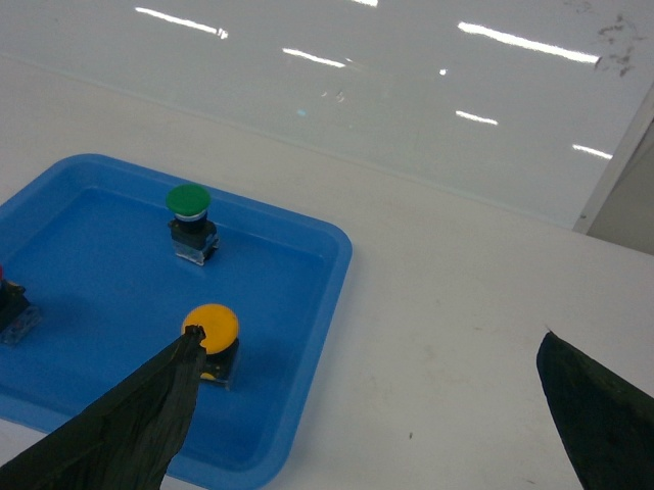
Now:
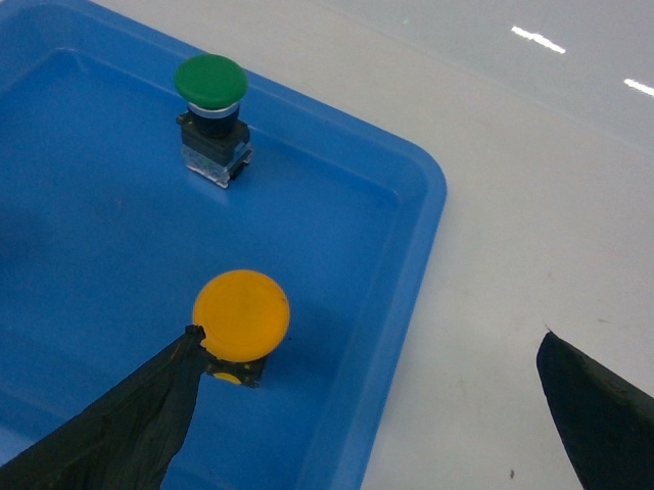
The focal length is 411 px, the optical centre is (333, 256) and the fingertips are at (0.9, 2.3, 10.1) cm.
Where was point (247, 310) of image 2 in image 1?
[213, 325]
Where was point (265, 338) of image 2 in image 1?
[223, 338]
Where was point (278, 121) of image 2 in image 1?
[237, 218]
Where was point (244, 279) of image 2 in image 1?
[210, 308]
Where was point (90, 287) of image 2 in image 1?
[114, 337]
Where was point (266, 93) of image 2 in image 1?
[227, 201]
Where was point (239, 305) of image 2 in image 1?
[208, 323]
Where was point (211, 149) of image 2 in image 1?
[190, 240]
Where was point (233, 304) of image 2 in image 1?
[204, 322]
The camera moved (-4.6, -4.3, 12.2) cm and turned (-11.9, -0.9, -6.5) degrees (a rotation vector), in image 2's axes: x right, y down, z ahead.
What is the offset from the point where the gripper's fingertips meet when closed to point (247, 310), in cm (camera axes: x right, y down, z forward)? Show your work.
In image 1: (213, 325)
Lens distortion: small
Without the rotation = (213, 325) rotated by (11.9, 0.9, 6.5) degrees = (219, 226)
Shift in y = 226 − 310 = -84 px
Pixels from centre = 226 − 256 = -30 px
Depth = (focal length × move down − pixels from centre × move ahead) / shift = (411 × (-4.3) − (-30) × 12.2) / (-84) = (-1767.3 − (-366)) / (-84) = -1401.3 / (-84) = 16.7 cm
Right of the camera = (x − centre x) × depth / focal length = (247 − 333) × 16.7 / 411 = -3.5 cm
Down from the camera = (y − centre y) × depth / focal length = (310 − 256) × 16.7 / 411 = 2.2 cm
Offset = (right, down, depth) − fingertips = (-3.5, 2.2, 16.7) − (0.9, 2.3, 10.1) = (-4.4, -0.1, 6.6) cm
Between the fingers? no
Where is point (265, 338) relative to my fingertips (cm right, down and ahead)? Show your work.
In image 1: (223, 338)
Lens distortion: small
Without the rotation = (223, 338) rotated by (11.9, 0.9, 6.5) degrees = (228, 239)
Shift in y = 239 − 338 = -99 px
Pixels from centre = 239 − 256 = -17 px
Depth = (focal length × move down − pixels from centre × move ahead) / shift = (411 × (-4.3) − (-17) × 12.2) / (-99) = (-1767.3 − (-207.4)) / (-99) = -1559.9 / (-99) = 15.8 cm
Right of the camera = (x − centre x) × depth / focal length = (265 − 333) × 15.8 / 411 = -2.6 cm
Down from the camera = (y − centre y) × depth / focal length = (338 − 256) × 15.8 / 411 = 3.2 cm
Offset = (right, down, depth) − fingertips = (-2.6, 3.2, 15.8) − (0.9, 2.3, 10.1) = (-3.5, 0.9, 5.7) cm
Between the fingers? no
